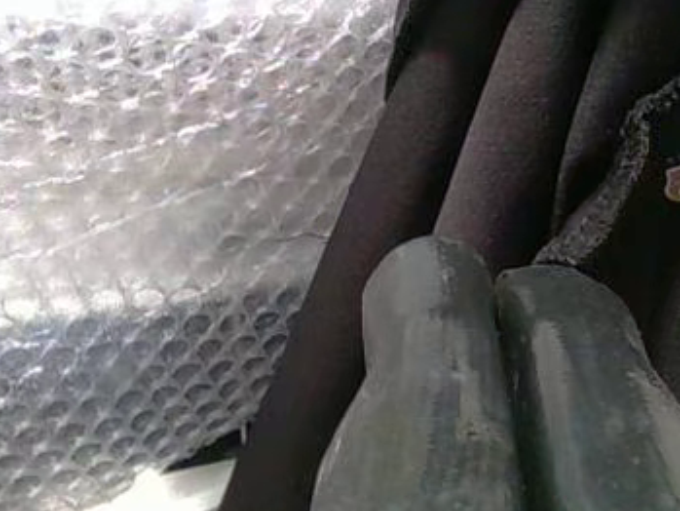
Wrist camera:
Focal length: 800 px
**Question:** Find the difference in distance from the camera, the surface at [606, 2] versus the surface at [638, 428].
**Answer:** 7.4 centimeters

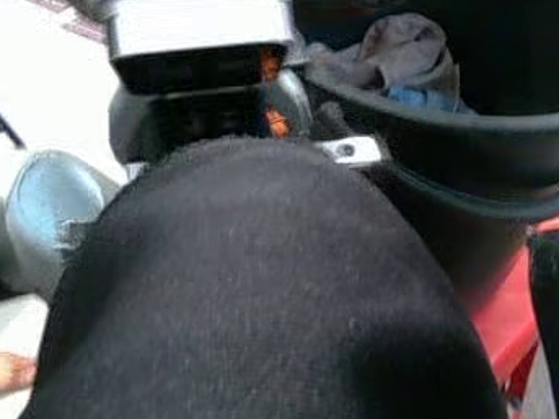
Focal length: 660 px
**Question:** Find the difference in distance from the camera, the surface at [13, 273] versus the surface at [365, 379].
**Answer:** 30.4 centimeters

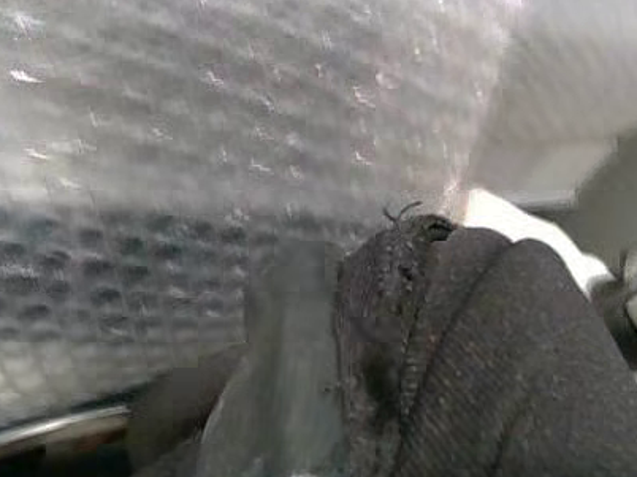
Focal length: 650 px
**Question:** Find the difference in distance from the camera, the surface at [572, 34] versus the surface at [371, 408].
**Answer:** 14.8 centimeters

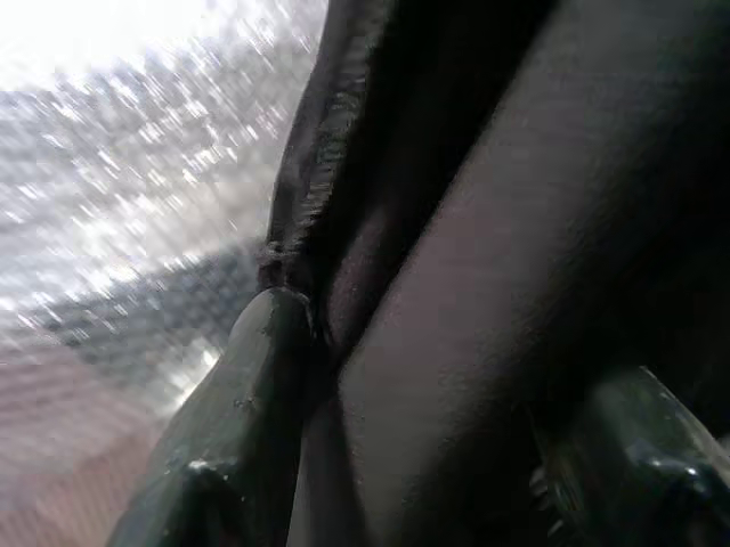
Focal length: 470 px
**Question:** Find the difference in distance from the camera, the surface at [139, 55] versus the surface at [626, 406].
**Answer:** 8.3 centimeters

